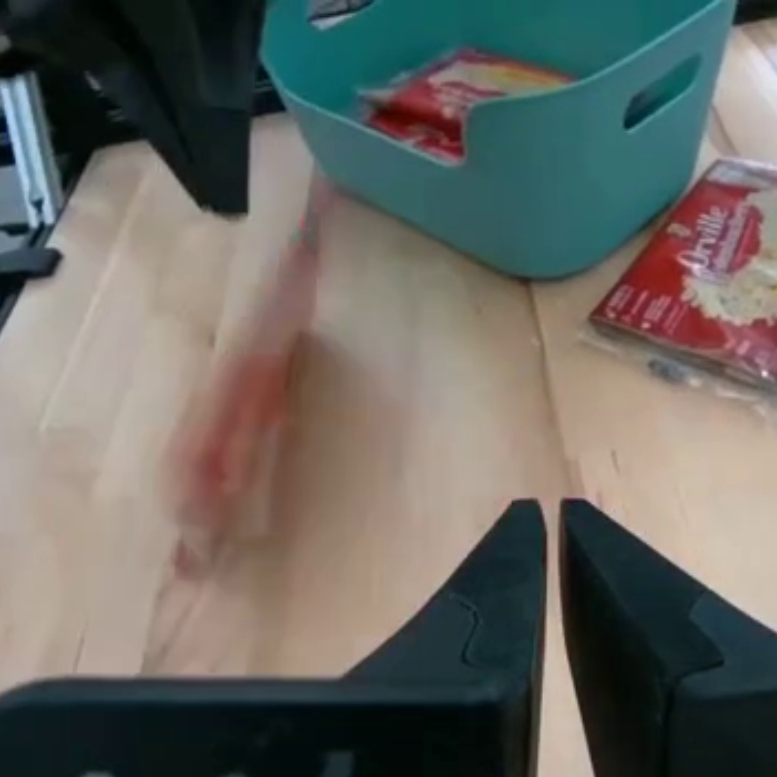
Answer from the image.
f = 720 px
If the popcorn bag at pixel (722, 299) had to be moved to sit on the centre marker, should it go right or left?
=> left
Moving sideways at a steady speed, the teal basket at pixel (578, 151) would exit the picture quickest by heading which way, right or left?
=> right
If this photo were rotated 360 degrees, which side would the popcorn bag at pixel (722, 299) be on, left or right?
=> right
